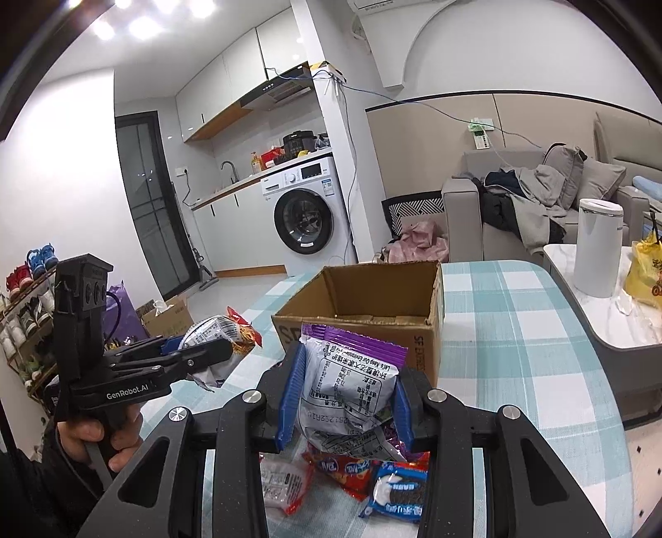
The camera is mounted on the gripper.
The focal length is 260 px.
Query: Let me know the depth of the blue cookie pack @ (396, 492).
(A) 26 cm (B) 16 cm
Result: (B)
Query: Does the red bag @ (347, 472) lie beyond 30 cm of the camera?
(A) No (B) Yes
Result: (A)
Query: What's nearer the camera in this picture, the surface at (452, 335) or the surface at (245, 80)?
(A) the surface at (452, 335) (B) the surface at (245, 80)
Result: (A)
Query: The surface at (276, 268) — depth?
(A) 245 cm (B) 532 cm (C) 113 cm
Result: (A)
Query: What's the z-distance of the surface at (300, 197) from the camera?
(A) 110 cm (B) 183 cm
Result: (B)
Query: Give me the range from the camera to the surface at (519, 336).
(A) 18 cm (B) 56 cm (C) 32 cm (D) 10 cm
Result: (C)
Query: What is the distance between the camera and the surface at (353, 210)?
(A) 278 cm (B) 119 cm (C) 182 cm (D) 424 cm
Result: (C)
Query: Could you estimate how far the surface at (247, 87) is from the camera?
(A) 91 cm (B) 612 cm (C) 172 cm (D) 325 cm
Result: (C)
